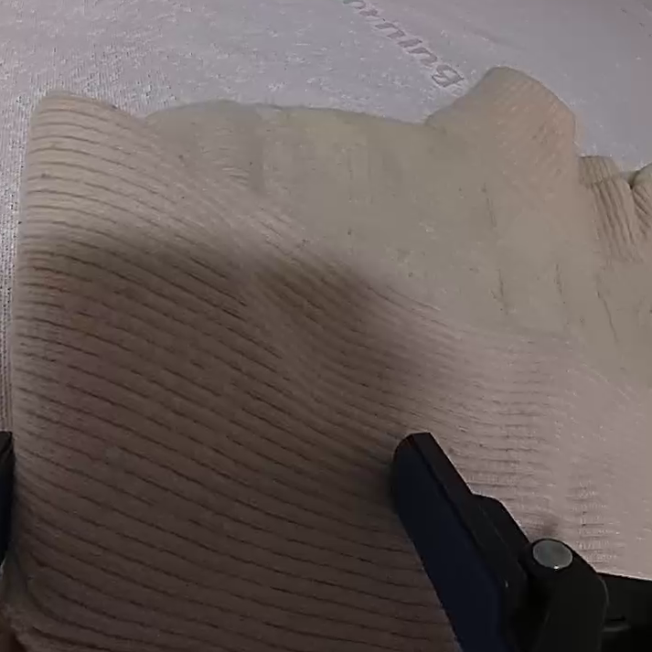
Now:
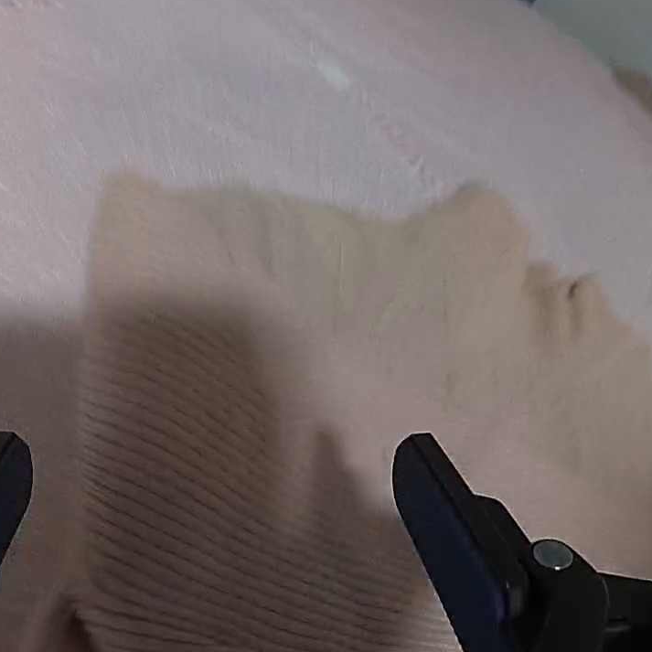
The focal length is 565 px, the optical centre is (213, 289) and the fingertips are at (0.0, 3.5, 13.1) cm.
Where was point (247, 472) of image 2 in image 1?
[229, 441]
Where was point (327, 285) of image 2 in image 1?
[339, 199]
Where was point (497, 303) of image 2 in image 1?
[550, 201]
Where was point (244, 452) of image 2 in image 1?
[225, 415]
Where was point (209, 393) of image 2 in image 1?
[169, 342]
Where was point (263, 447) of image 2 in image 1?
[253, 406]
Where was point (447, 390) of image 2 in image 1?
[504, 310]
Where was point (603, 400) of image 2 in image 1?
out of view
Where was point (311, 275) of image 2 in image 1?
[316, 189]
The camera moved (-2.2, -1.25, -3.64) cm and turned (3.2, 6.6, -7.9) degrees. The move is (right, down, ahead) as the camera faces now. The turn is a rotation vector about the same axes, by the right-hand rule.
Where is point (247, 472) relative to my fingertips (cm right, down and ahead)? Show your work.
Same point in image 1: (229, 441)
Lens distortion: small
Without the rotation = (229, 441) rotated by (-3.2, -6.6, 7.9) degrees = (140, 473)
Parallax in x = 140 - 247 = -107 px
Pixels from centre = 140 - 213 = -73 px
Depth = (focal length * move right - pixels from centre * move ahead) / parallax = (565 * (-2.2) - (-73) * (-3.64)) / (-107) = (-1243 - 265.72) / (-107) = -1508.72 / (-107) = 14.1 cm
Right of the camera ≈ 0.9 cm
Down from the camera ≈ 4.8 cm
Offset = (right, down, depth) - fingertips = (0.9, 4.8, 14.1) - (0.0, 3.5, 13.1) = (0.9, 1.3, 1.0) cm
Between the fingers? maybe
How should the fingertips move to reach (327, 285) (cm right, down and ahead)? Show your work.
Same point in image 1: (339, 199)
Lens distortion: small
Without the rotation = (339, 199) rotated by (-3.2, -6.6, 7.9) degrees = (280, 246)
Parallax in x = 280 - 327 = -47 px
Pixels from centre = 280 - 213 = 67 px
Depth = (focal length * move right - pixels from centre * move ahead) / parallax = (565 * (-2.2) - 67 * (-3.64)) / (-47) = (-1243 - (-243.88)) / (-47) = -999.12 / (-47) = 21.3 cm
Right of the camera = (x - centre x) * depth / focal length = (327 - 213) * 21.3 / 565 = 4.3 cm
Down from the camera = (y - centre y) * depth / focal length = (285 - 289) * 21.3 / 565 = -0.2 cm
Offset = (right, down, depth) - fingertips = (4.3, -0.2, 21.3) - (0.0, 3.5, 13.1) = (4.3, -3.7, 8.2) cm
Between the fingers? no
